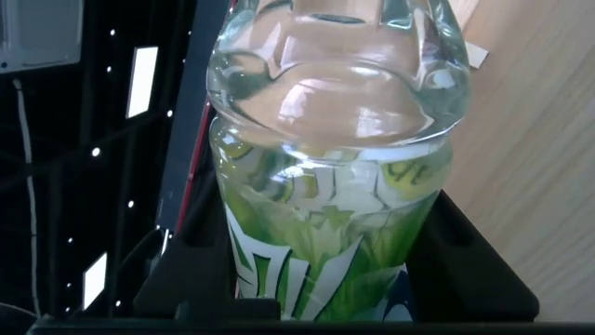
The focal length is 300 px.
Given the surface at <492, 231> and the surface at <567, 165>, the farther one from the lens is the surface at <492, 231>.
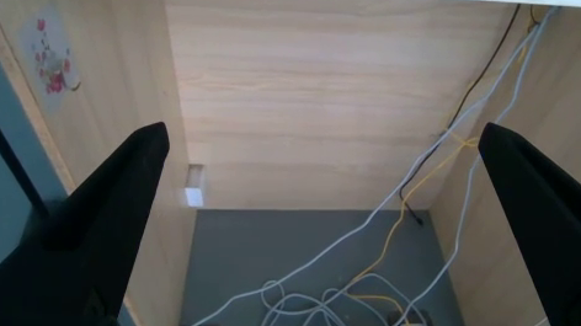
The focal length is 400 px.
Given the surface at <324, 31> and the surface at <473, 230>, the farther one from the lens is the surface at <473, 230>.
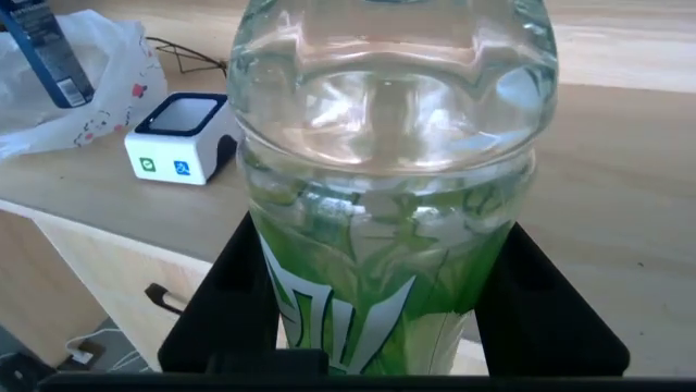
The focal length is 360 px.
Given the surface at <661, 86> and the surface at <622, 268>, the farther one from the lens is the surface at <661, 86>.
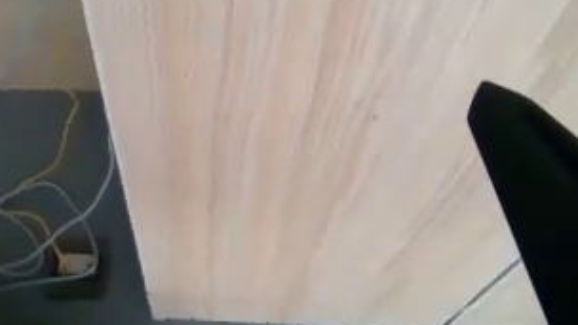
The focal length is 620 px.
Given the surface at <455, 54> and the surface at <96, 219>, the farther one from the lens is the surface at <96, 219>.
